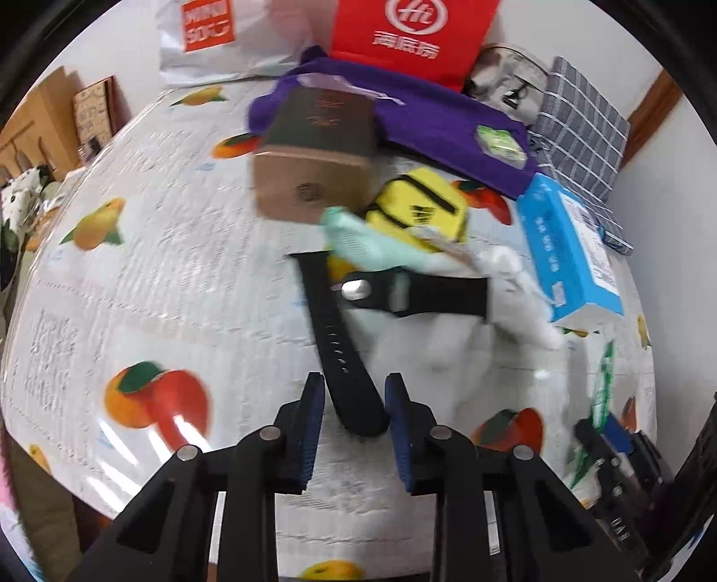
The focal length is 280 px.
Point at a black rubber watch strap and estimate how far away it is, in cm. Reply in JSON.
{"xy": [402, 292], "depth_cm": 14.5}
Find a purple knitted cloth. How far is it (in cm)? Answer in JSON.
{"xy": [437, 122], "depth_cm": 30.7}
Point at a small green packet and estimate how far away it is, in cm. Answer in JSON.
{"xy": [498, 144], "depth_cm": 27.7}
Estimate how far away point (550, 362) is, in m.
0.20
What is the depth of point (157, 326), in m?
0.15
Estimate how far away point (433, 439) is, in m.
0.07
